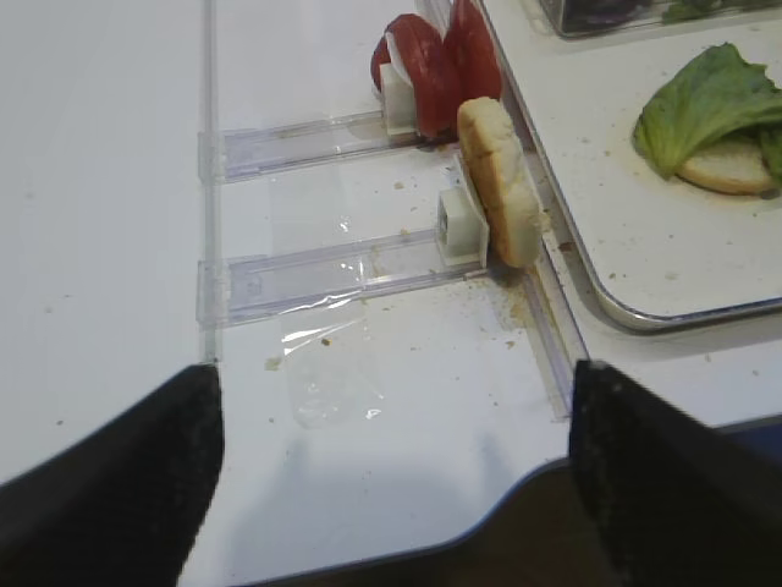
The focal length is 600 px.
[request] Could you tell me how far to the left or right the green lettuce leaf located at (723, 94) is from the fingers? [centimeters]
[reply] That's 19.0 cm to the right.
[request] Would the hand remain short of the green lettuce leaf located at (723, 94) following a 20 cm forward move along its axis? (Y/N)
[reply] Y
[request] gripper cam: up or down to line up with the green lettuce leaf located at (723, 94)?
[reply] Nudge it up.
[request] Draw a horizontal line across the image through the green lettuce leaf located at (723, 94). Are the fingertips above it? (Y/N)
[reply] N.
